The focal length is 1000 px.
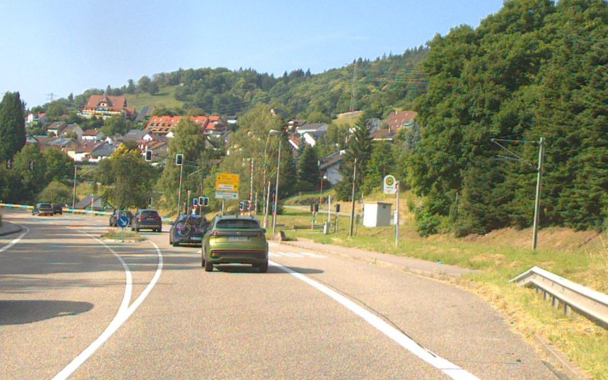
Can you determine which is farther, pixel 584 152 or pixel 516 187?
pixel 516 187

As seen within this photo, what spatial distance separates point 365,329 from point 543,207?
208ft

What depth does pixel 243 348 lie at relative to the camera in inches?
458

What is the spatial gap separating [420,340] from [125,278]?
39.9ft

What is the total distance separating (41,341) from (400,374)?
4.78 meters

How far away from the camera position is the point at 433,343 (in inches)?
492

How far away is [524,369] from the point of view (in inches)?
408

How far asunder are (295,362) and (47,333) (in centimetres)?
402

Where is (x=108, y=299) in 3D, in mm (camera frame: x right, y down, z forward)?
(-3568, 1900, 18145)

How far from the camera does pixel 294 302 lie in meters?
18.1

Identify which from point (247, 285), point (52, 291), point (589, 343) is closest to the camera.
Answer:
point (589, 343)

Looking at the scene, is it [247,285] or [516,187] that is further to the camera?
[516,187]

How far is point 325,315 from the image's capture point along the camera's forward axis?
15759 mm

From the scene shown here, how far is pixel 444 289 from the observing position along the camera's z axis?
73.5ft

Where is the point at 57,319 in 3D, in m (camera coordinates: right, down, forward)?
(-3.64, 1.82, 14.67)

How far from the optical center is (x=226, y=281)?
2304 cm

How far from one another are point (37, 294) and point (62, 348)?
7.72m

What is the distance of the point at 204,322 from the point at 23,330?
263 cm

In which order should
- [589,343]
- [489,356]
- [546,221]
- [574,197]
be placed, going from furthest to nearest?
[546,221]
[574,197]
[489,356]
[589,343]

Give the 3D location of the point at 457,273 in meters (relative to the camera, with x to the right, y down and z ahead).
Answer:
(4.15, 2.14, 26.91)

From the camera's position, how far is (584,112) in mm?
69322

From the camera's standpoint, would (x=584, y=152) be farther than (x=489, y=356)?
Yes

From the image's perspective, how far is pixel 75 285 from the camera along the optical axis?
70.6ft
